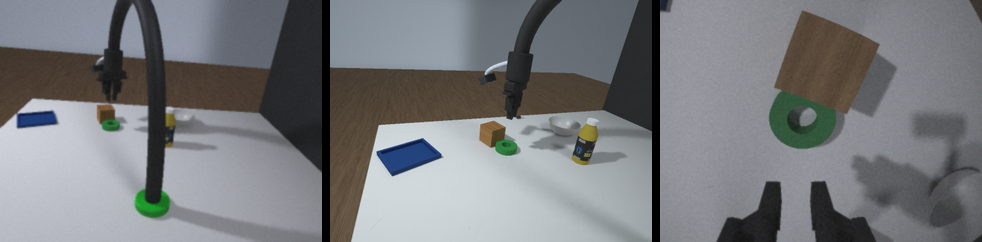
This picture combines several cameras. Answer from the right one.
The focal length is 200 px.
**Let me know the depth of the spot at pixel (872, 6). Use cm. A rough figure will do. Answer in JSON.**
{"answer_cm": 18}

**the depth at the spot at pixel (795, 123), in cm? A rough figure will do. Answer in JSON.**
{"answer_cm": 22}

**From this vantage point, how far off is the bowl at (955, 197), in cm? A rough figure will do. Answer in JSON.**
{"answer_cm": 30}

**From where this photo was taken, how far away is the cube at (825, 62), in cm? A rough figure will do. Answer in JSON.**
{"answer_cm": 14}

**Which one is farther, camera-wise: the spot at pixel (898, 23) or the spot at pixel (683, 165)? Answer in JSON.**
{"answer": "spot at pixel (683, 165)"}

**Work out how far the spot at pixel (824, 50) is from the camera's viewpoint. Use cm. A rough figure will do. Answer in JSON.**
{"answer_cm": 14}

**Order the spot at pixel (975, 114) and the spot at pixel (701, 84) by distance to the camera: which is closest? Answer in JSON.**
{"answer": "spot at pixel (701, 84)"}

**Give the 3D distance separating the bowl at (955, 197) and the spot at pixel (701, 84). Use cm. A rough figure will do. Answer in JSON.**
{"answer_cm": 46}

